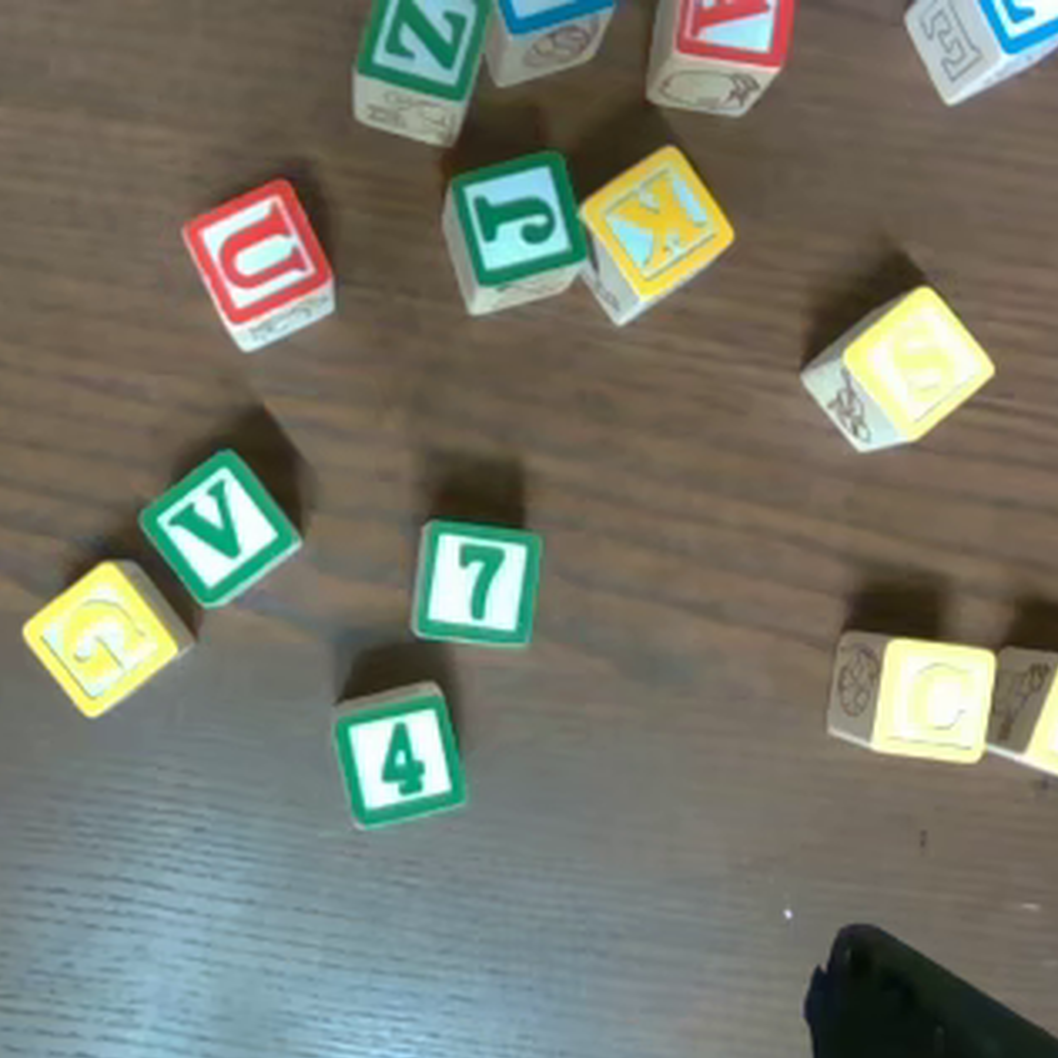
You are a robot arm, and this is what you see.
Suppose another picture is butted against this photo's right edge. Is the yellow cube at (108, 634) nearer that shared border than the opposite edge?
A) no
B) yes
A
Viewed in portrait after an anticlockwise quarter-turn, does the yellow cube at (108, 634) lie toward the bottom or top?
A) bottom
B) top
A
